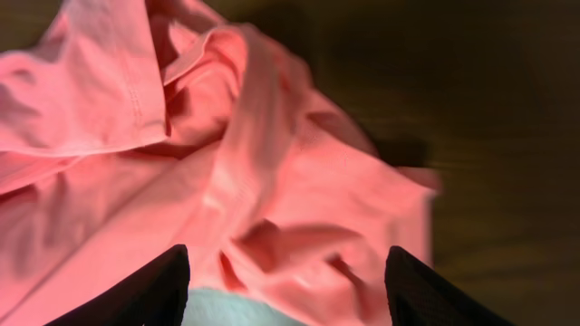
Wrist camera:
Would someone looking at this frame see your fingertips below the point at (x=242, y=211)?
yes
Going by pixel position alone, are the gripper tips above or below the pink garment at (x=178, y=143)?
below
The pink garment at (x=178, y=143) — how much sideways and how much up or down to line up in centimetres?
6.7 centimetres to the left, then 0.7 centimetres up
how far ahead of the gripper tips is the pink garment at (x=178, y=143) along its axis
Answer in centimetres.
9.4 centimetres
